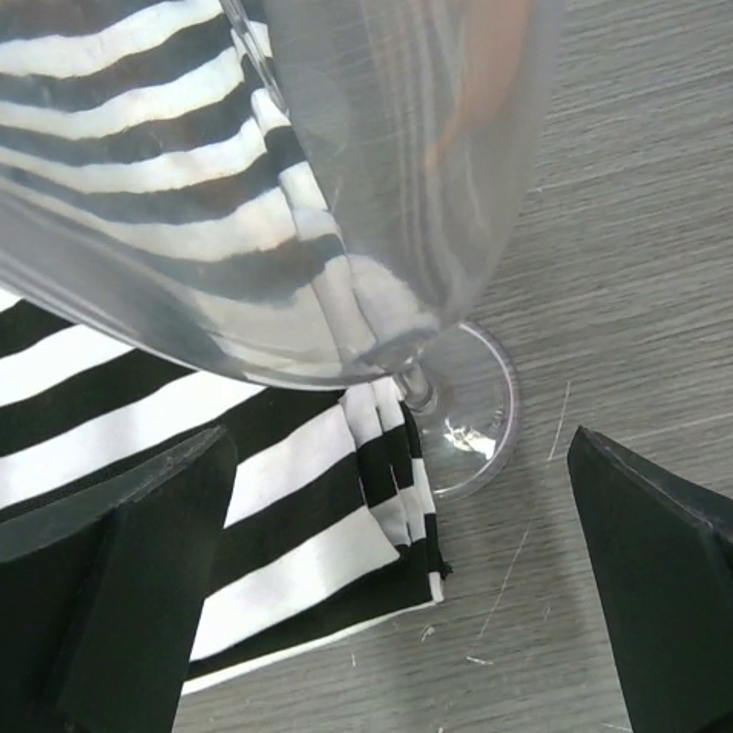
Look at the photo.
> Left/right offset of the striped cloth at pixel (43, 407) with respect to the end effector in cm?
13.3 cm left
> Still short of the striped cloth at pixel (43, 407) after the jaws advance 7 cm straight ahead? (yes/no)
no
